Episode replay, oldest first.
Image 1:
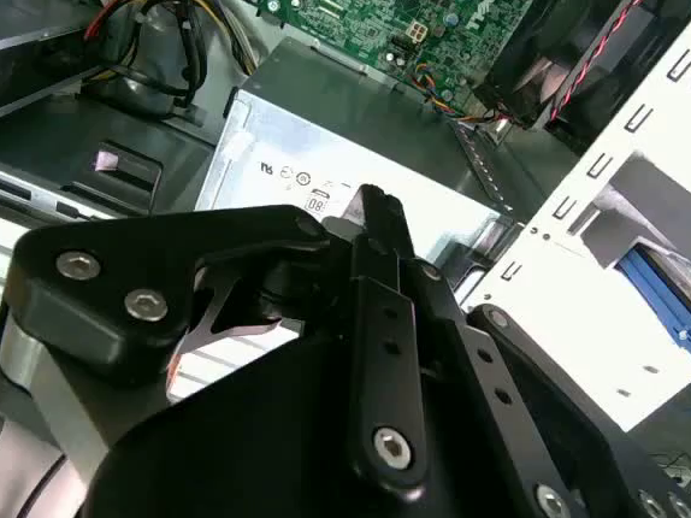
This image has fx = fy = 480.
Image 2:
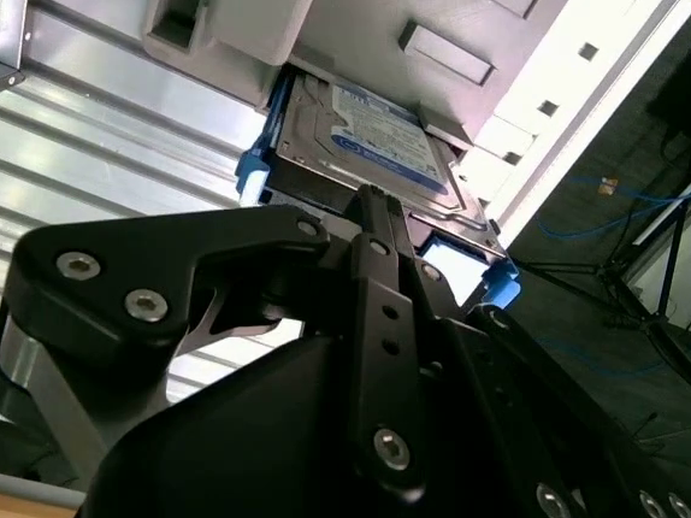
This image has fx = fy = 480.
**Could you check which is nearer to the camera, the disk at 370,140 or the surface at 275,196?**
the surface at 275,196

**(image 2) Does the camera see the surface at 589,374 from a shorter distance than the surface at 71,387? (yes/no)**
no

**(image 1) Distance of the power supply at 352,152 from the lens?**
21.0cm

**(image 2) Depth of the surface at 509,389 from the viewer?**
8.7cm

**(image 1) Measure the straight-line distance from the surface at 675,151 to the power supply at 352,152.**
29.4cm

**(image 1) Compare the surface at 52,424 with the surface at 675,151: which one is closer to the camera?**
the surface at 52,424

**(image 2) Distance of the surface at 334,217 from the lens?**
13.7cm

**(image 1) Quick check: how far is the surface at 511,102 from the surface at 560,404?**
17.8cm

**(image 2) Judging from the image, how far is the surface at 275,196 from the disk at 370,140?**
6.0cm

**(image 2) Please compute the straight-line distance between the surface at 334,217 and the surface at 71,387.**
8.3cm

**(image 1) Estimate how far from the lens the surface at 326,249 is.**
11.8cm

